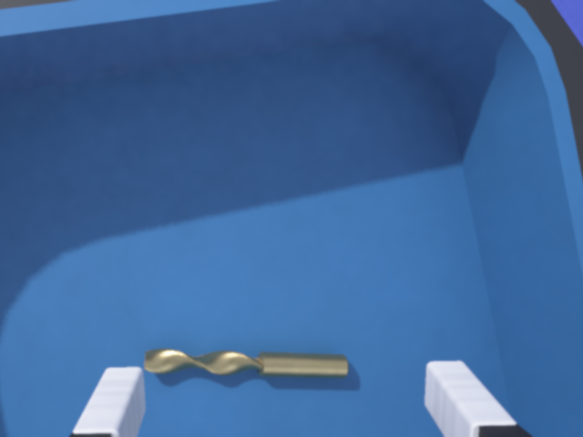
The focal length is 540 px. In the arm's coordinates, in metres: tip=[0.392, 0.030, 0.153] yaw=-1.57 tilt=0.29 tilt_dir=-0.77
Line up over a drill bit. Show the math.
Drill bit: at (244, 362)
Going straight down, the gripper lands at: (234, 333)
Offset right in the picture: about 0.003 m
Offset up in the picture: about -0.010 m
Picture right, in the arm's axes = (cos(yaw), sin(yaw)) = (cos(-1.57), sin(-1.57)) = (0.001, -1.000)
Picture up, in the arm's axes = (-sin(yaw), cos(yaw)) = (1.000, 0.001)
Move = offset right * picture right + offset up * picture up = 0.003 * (0.001, -1.000) + (-0.010) * (1.000, 0.001) = (-0.010, -0.003) m
Target = tip + move = (0.392, 0.030) + (-0.010, -0.003) = (0.382, 0.027) m
Distance to move = sqrt((-0.010)^2 + (-0.003)^2) = 0.010 m
Lined up before moving (within 0.02 m)? 0.010 < 0.02, so yes
